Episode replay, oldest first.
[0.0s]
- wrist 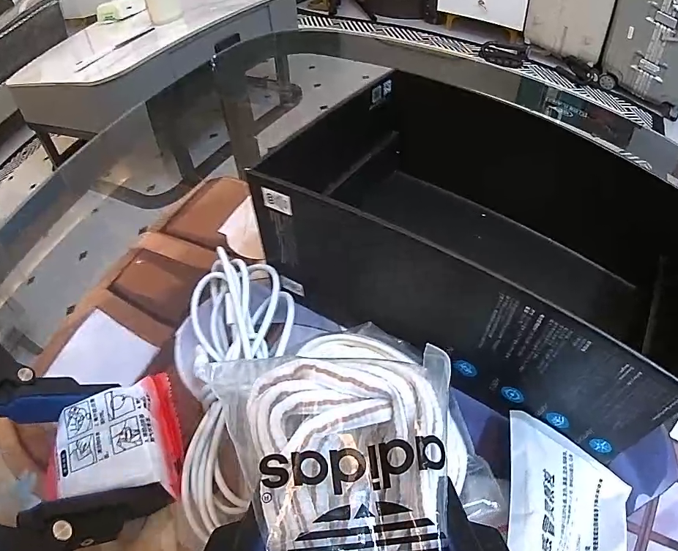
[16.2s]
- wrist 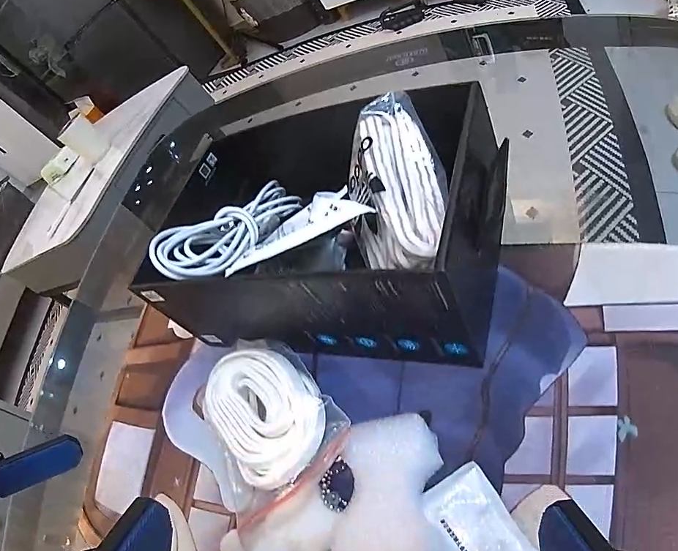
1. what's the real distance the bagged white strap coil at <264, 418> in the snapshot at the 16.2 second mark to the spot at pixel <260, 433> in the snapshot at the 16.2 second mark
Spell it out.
One centimetre.
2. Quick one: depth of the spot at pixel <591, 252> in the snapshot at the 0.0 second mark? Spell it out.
Twenty-three centimetres.
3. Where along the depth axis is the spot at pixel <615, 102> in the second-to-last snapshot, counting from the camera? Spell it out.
One hundred twenty-eight centimetres.
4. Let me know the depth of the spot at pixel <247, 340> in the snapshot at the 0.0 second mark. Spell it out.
Eighteen centimetres.
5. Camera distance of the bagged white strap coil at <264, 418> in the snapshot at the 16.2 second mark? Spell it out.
Twenty-one centimetres.
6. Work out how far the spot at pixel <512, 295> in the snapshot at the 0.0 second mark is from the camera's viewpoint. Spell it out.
Thirteen centimetres.
